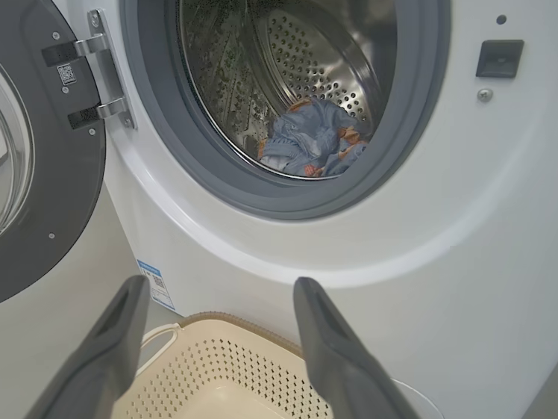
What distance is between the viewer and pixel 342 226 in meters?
0.387

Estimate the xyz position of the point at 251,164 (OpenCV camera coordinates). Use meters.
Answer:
(-0.041, -0.061, 0.516)

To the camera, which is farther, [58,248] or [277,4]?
[277,4]

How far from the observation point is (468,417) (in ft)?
1.292

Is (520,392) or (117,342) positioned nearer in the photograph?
(117,342)

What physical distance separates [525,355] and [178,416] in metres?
0.448

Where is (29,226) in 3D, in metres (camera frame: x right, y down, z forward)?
(-0.319, 0.018, 0.421)

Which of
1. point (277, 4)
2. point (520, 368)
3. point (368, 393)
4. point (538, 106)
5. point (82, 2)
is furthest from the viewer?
point (277, 4)

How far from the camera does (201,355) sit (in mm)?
535

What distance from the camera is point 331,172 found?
0.470m

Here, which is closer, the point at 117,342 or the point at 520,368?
the point at 117,342

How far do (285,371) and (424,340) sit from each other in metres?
0.193

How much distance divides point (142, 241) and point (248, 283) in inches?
9.09

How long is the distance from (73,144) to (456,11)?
40.3 centimetres

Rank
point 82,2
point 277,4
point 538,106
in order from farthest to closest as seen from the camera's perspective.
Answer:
point 277,4, point 82,2, point 538,106

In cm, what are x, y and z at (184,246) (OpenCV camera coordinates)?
(-14.1, 5.4, 52.8)

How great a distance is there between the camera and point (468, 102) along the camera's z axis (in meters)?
0.281

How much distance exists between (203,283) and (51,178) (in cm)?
26.3

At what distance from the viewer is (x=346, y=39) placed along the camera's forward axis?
660mm

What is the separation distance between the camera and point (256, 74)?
2.470 feet

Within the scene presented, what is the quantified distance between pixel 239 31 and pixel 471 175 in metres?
0.556

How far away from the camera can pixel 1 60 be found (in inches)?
14.07

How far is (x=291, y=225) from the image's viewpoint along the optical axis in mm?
424
